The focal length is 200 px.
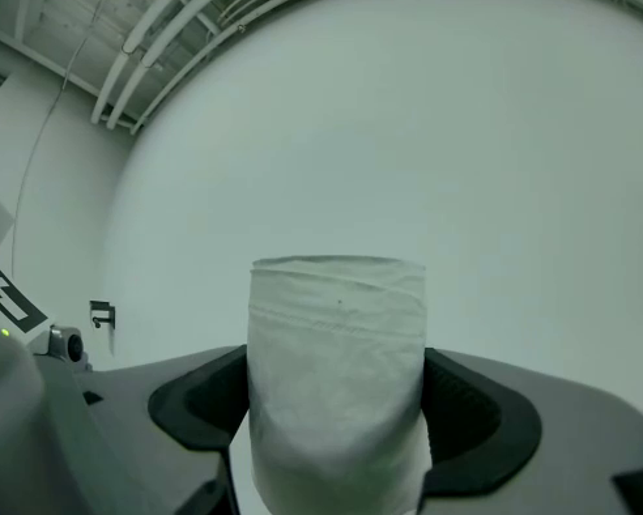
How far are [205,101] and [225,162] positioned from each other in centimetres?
38.6

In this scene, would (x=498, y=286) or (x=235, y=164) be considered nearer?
(x=498, y=286)

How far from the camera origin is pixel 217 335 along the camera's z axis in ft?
0.928

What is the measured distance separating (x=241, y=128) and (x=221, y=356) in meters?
0.453

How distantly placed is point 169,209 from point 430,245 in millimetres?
561

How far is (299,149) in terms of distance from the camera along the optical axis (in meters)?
0.284

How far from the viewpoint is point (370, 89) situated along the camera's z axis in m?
0.255

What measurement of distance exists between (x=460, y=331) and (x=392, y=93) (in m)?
0.335

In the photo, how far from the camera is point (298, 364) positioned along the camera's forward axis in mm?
56

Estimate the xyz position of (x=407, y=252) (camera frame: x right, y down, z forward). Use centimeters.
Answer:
(8.9, -0.4, 19.3)

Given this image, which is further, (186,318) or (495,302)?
(186,318)

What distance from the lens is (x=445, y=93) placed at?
20.2 cm

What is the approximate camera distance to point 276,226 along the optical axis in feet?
0.890

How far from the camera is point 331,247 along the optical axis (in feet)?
0.757

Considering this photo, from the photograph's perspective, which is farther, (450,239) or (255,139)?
(255,139)

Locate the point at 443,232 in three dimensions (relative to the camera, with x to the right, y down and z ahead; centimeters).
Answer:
(12.5, -2.6, 18.0)

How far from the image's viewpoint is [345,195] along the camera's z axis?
0.237 meters

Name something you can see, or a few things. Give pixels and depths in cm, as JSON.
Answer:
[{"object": "roll", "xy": [337, 378], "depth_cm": 5.4}]
